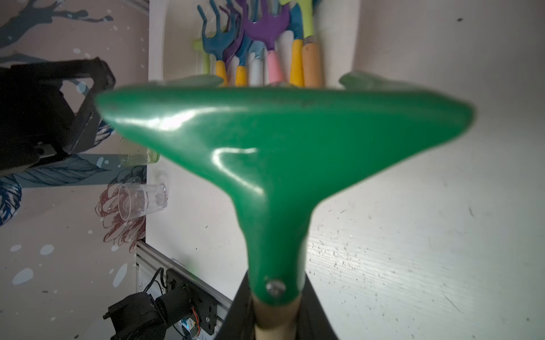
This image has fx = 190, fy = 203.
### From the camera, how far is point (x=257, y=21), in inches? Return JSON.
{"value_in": 11.9}

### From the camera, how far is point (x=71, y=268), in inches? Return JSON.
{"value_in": 20.5}

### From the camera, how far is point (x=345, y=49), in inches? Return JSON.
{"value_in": 9.7}

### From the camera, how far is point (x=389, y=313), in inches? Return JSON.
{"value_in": 8.9}

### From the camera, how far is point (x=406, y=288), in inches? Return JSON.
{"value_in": 8.5}

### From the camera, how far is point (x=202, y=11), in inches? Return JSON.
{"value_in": 15.0}

